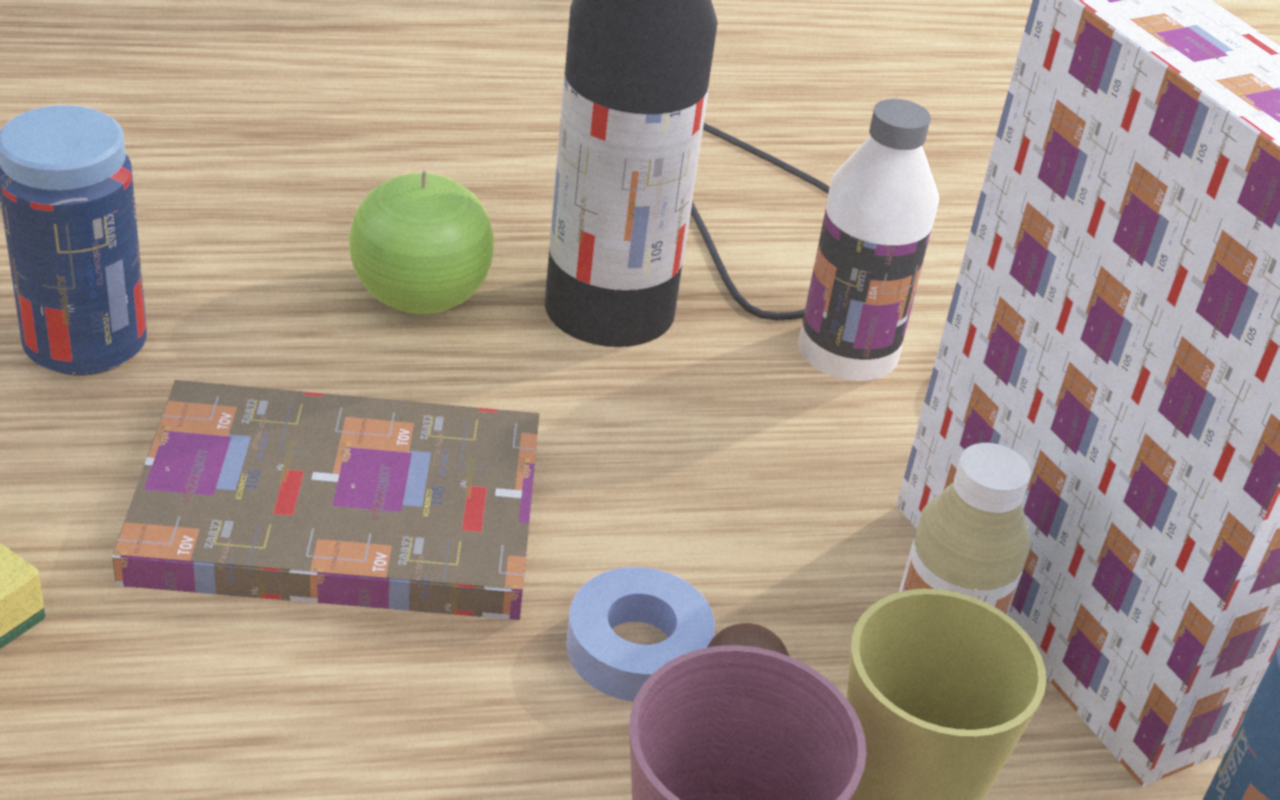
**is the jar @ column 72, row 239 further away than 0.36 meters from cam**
yes

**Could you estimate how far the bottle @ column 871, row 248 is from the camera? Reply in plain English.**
The camera is 0.926 meters from the bottle @ column 871, row 248.

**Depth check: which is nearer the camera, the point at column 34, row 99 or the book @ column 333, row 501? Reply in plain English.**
Pretty sure it's the book @ column 333, row 501.

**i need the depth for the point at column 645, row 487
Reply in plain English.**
Estimated at 0.895 meters.

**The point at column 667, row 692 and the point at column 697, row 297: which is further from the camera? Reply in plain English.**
The point at column 697, row 297 is more distant.

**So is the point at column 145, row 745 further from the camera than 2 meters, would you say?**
no

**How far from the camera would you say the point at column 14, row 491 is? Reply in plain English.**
Close to 0.845 meters.

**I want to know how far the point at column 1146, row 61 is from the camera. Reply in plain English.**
Roughly 0.673 meters.

